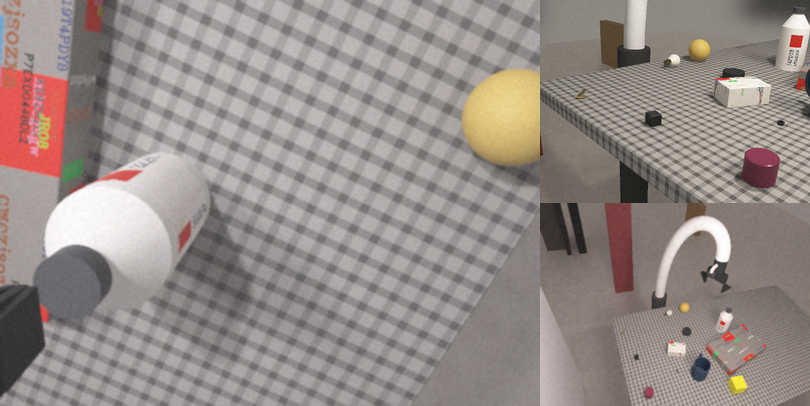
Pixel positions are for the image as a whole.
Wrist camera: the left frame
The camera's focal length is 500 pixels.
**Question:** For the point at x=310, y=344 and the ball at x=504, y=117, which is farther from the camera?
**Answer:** point at x=310, y=344

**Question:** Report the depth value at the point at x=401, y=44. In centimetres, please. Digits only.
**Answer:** 31.7

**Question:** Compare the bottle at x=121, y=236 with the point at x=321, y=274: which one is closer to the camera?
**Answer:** bottle at x=121, y=236

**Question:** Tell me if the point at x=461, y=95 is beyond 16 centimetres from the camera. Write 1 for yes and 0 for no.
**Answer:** 1

